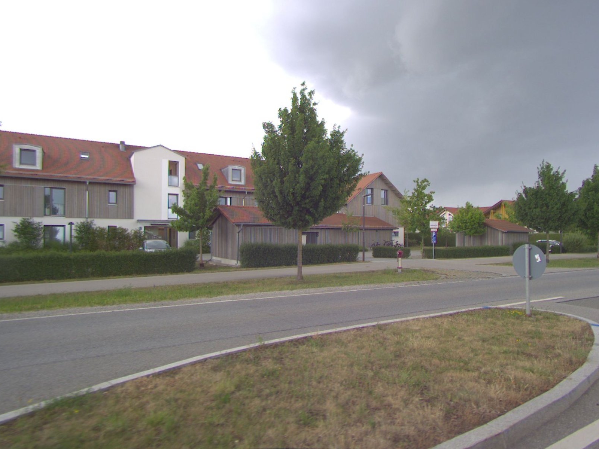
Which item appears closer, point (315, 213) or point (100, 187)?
point (315, 213)

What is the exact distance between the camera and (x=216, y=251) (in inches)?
960

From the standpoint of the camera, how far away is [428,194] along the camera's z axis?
1110 inches

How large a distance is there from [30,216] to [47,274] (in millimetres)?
14744

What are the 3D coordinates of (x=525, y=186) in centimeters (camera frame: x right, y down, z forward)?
(1499, -239, 2497)

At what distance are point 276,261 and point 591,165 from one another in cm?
2605

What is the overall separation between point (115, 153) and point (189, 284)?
2534 cm

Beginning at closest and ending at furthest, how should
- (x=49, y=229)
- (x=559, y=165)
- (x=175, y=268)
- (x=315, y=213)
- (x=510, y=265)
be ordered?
1. (x=510, y=265)
2. (x=315, y=213)
3. (x=175, y=268)
4. (x=559, y=165)
5. (x=49, y=229)

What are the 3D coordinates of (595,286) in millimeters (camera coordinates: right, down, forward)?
(8299, 1680, 10578)

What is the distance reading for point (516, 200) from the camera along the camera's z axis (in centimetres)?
2579

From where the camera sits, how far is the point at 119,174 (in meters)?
30.4

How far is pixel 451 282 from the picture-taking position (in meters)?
11.3

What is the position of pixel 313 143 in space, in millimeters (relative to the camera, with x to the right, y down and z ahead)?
(477, -2762, 13148)

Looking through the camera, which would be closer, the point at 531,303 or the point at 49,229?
the point at 531,303

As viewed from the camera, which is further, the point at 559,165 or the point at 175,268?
the point at 559,165

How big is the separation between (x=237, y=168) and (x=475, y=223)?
23747 mm

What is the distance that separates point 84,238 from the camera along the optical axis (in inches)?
1092

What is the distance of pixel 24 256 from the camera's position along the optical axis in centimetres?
1470

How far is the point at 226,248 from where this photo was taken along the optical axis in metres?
23.0

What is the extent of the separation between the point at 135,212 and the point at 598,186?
120 feet

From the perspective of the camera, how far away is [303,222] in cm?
1463

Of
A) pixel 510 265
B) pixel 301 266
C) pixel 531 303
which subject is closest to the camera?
pixel 510 265

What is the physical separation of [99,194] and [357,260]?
2224 cm
